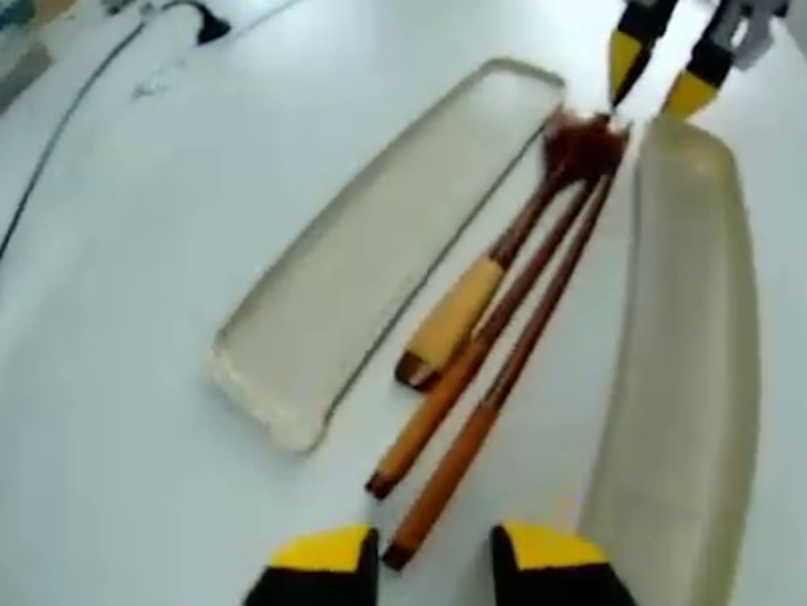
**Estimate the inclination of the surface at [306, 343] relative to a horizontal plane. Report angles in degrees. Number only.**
1

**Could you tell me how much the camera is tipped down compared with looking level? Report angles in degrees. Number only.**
61

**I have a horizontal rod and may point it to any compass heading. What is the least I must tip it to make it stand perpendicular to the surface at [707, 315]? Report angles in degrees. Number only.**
89

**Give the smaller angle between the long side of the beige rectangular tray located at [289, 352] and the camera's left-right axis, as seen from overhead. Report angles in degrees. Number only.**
57

